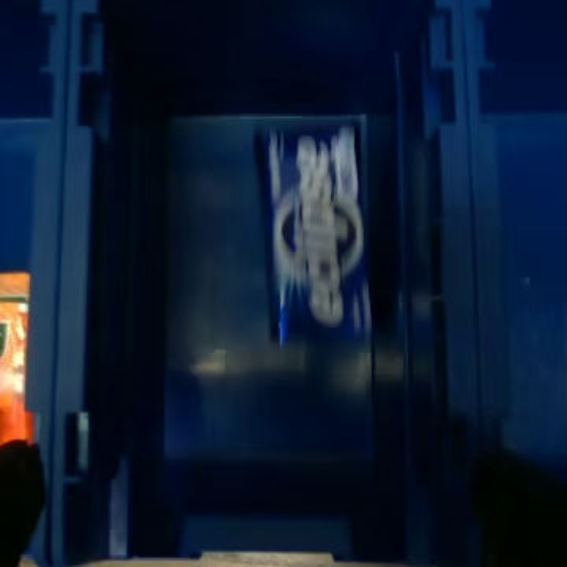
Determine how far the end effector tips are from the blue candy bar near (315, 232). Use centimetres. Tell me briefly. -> The gap is 9.8 cm.
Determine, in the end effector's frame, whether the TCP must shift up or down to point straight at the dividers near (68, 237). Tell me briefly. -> It's up.
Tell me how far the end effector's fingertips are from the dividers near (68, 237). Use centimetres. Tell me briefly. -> 6.9 cm, roughly.
